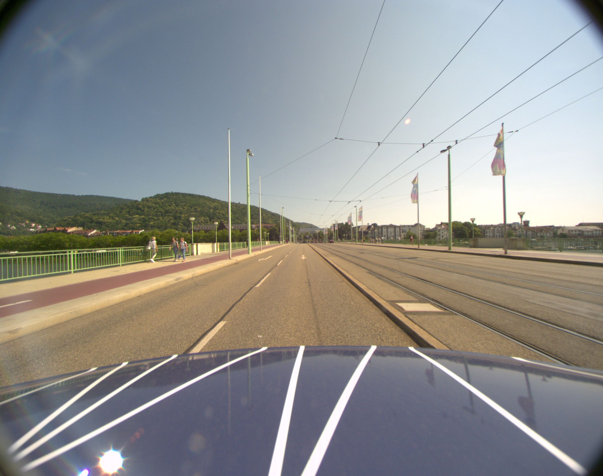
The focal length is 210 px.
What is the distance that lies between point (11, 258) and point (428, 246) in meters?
35.5

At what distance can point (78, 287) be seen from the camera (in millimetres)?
7262

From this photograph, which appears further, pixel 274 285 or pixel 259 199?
pixel 259 199

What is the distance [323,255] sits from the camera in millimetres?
18766

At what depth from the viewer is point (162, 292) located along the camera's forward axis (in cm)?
729

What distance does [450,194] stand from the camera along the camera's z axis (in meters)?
21.9

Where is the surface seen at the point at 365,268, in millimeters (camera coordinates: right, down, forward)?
(3248, 1443, 10898)

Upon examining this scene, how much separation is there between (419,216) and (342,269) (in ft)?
73.9

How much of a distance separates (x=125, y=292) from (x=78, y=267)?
5672 millimetres

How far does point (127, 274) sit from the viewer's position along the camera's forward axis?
9908 mm

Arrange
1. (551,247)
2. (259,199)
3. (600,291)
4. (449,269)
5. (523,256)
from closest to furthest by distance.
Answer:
(600,291)
(449,269)
(523,256)
(551,247)
(259,199)

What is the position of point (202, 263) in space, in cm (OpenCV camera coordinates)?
(-674, 154, 1426)

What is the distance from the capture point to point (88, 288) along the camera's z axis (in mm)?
7139

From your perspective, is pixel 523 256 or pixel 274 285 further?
pixel 523 256

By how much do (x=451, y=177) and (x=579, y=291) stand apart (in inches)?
767

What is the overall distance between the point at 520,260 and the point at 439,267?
8.70 metres

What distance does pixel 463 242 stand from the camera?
26433 millimetres

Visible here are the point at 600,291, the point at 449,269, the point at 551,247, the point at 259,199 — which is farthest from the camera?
the point at 259,199

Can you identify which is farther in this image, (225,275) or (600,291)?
(225,275)

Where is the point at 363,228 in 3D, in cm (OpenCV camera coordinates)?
(1554, -308, 5435)

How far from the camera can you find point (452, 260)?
14275mm

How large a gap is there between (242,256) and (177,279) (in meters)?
11.7

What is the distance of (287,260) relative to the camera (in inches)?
657
